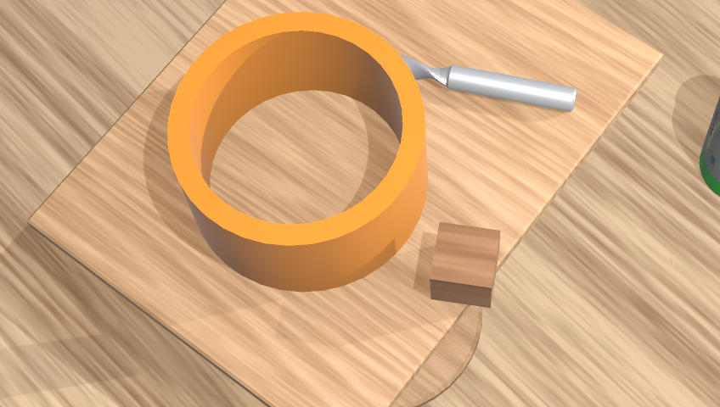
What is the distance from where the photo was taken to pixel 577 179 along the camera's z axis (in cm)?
82.0

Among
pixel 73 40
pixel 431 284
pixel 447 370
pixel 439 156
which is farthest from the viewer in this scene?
pixel 73 40

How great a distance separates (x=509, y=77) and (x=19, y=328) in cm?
33.7

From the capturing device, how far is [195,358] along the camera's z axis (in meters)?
0.795

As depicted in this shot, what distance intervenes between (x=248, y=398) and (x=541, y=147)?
26.0cm

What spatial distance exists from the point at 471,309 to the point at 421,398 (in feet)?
0.173

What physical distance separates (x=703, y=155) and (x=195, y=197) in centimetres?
35.6

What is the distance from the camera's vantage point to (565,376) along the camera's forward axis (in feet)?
2.556

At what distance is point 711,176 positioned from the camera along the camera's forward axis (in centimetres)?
80.3

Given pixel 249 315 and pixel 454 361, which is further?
pixel 454 361

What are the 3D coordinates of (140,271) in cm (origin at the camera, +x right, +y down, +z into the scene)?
(-8.3, 2.6, 58.2)

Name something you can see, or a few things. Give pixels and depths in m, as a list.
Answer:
- cube (464, 264): 0.551 m

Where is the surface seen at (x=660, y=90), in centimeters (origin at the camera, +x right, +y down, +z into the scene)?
(16.2, -6.1, 83.7)

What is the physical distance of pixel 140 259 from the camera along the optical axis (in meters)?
0.584

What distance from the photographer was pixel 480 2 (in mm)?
617

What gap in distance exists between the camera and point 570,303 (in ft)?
2.605

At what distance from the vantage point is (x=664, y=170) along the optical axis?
819 mm

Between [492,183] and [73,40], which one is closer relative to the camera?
[492,183]
